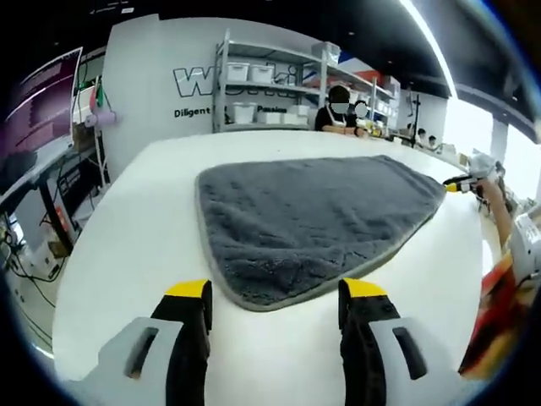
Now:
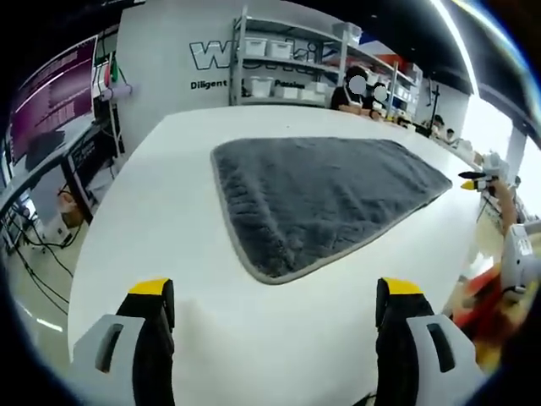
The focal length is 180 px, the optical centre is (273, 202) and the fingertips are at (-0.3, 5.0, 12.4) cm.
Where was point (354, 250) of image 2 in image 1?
[370, 269]
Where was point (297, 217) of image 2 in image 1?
[294, 243]
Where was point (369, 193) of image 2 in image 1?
[373, 212]
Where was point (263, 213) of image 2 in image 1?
[253, 242]
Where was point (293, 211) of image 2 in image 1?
[289, 237]
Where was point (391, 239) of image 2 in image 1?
[407, 254]
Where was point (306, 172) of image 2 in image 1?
[302, 196]
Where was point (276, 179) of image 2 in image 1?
[268, 205]
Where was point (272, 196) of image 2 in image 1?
[264, 223]
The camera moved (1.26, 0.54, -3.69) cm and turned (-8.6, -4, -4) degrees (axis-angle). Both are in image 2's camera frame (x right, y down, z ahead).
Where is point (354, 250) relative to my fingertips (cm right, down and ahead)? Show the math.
Same point in image 1: (370, 269)
Lens distortion: too large to triangulate
Depth ≈ 17.6 cm
Right of the camera ≈ 8.8 cm
Down from the camera ≈ 5.2 cm
From the fingertips = (right, down, depth) - fingertips = (8.8, 5.2, 17.6) - (-0.3, 5.0, 12.4) = (9.1, 0.2, 5.2) cm
Between the fingers? no
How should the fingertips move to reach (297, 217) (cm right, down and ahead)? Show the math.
Same point in image 1: (294, 243)
Lens distortion: small
Without the rotation = (294, 243) rotated by (8.6, 4, 4) degrees = (304, 217)
Shift in x = 304 - 297 = 7 px, too small to triangulate
Depth ≈ 20.4 cm
Right of the camera = (x - centre x) · depth / focal length = (297 - 273) · 20.4 / 180 = 2.7 cm
Down from the camera = (y - centre y) · depth / focal length = (217 - 202) · 20.4 / 180 = 1.7 cm
From the fingertips = (right, down, depth) - fingertips = (2.7, 1.7, 20.4) - (-0.3, 5.0, 12.4) = (3.0, -3.3, 8.0) cm
Between the fingers? no
